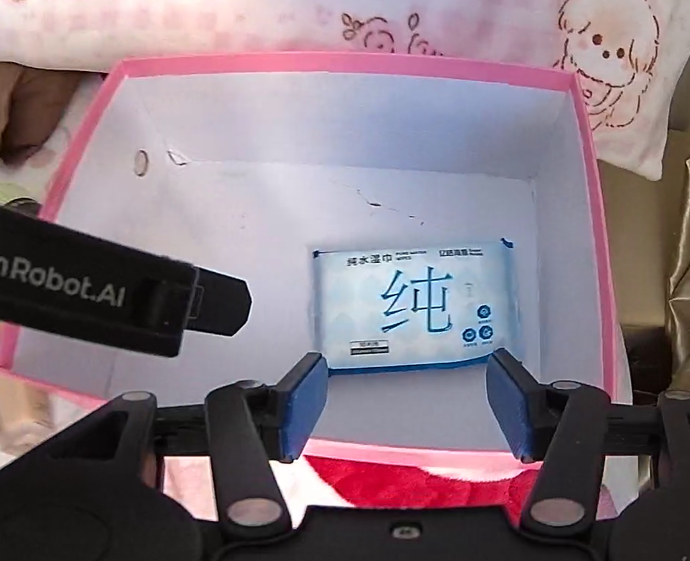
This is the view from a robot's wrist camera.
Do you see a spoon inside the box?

No, there is no spoon in the box.

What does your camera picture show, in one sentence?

A pack of wipes lies in an open box with a pink rim, with the black gripper in front of it.

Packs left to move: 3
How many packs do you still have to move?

I still have 3 packs to move.

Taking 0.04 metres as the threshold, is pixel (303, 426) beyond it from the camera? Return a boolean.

true

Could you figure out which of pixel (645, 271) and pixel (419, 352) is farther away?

pixel (645, 271)

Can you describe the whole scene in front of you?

An open box with a pink rim and a pale interior holds a white and blue pack with Chinese writing on it. My black gripper, with blue pads on its fingers, is open at the bottom of the view, and another black arm-like part reaches in from the left. Around the box there is pale fabric with cartoon drawings and some red and pink material.

